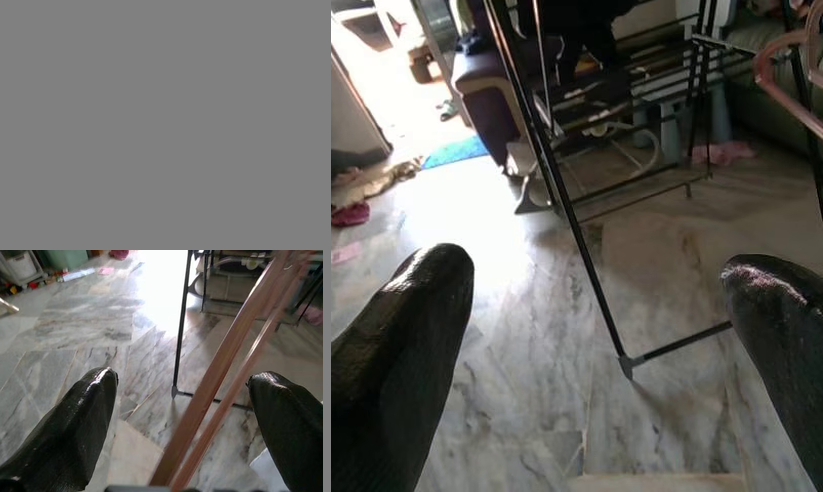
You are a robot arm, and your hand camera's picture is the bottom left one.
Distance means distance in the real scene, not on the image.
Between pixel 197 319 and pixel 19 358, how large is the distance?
3.381ft

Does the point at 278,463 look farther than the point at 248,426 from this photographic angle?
No

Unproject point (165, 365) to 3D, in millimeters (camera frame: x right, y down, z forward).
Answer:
(24, -21, 1044)

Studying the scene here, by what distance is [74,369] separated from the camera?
1.058 m

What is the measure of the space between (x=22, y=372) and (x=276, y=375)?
4.080 feet

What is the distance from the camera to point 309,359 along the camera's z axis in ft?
3.313

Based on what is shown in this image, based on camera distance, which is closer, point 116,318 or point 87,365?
point 87,365

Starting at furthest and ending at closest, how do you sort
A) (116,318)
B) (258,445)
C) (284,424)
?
1. (116,318)
2. (258,445)
3. (284,424)

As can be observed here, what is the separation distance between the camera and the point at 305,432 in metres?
0.063

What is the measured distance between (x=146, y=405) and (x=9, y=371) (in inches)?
29.77

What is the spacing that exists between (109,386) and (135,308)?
1358mm

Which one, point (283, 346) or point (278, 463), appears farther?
point (283, 346)

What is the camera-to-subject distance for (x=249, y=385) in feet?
0.335

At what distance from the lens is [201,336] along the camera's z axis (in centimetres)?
116.5

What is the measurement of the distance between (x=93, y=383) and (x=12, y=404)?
1098 millimetres

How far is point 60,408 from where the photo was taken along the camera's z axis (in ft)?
0.208

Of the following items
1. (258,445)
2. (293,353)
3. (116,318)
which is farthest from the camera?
(116,318)

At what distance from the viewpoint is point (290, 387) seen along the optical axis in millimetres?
77

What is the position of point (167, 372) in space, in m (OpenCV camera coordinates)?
(0.031, 0.014, 1.015)

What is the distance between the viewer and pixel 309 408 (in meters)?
0.066

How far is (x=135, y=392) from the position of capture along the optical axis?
949 millimetres

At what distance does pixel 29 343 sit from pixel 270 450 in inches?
55.00

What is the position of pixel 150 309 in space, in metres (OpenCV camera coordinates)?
(-0.068, -0.396, 1.359)
